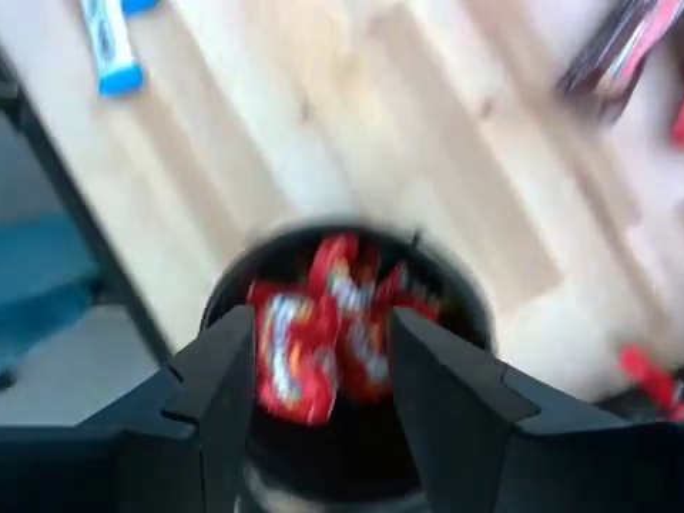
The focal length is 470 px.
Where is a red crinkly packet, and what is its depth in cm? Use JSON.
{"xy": [295, 315], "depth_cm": 25.7}
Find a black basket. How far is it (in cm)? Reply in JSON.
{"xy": [339, 462], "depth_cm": 26.1}
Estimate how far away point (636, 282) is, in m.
0.30
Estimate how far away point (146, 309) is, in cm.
36.8
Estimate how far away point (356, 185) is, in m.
0.33
